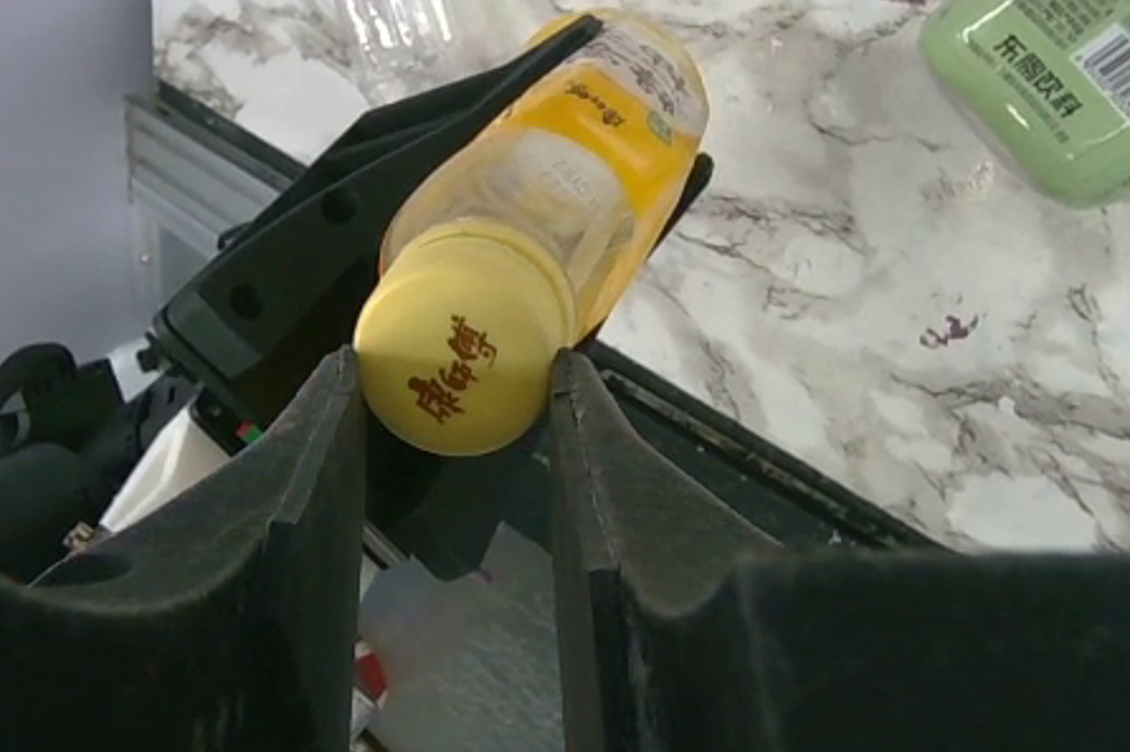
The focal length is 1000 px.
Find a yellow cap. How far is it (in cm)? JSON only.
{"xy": [464, 325], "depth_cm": 14.0}
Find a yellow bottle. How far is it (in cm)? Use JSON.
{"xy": [515, 249], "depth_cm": 14.8}
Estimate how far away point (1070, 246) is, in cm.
34.6
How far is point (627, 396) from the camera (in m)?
0.513
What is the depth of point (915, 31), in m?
0.362
